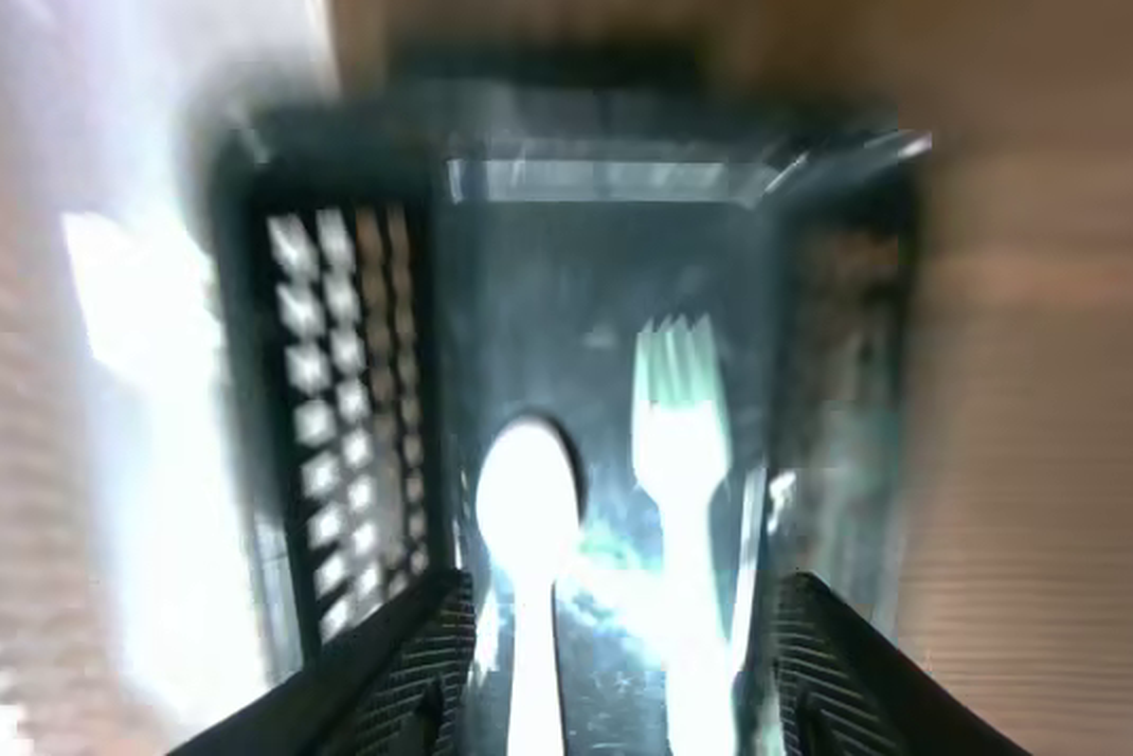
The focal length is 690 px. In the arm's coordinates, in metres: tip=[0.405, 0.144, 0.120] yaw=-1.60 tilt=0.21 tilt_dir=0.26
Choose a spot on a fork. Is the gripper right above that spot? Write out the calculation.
Fork: pixel (680, 430)
Where the gripper would land: (647, 391)
Offset right in the picture ≈ 0.011 m
Offset up in the picture ≈ -0.013 m
Picture right, in the arm's axes = (cos(yaw), sin(yaw)) = (cos(-1.60), sin(-1.60)) = (-0.029, -1.000)
Picture up, in the arm's axes = (-sin(yaw), cos(yaw)) = (1.000, -0.029)
Move = offset right × picture right + offset up × picture up = 0.011 × (-0.029, -1.000) + (-0.013) × (1.000, -0.029) = (-0.013, -0.011) m
Goal = tip + move = (0.405, 0.144) + (-0.013, -0.011) = (0.392, 0.133) m
Distance to move = √((-0.013)² + (-0.011)²) = 0.017 m
Lined up (within 0.02 m)? 0.017 < 0.02, so yes
